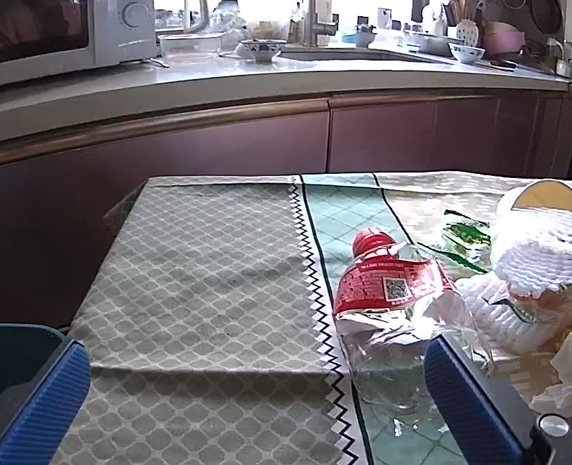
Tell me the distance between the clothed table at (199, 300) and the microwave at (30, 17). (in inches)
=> 24.2 inches
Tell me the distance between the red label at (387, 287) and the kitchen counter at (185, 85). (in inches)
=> 18.2 inches
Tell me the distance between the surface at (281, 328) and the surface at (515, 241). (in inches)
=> 5.9 inches
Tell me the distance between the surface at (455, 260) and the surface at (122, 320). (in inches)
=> 9.8 inches
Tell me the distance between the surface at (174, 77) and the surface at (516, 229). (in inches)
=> 20.9 inches
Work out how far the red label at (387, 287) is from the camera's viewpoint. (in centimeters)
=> 22.7 centimeters
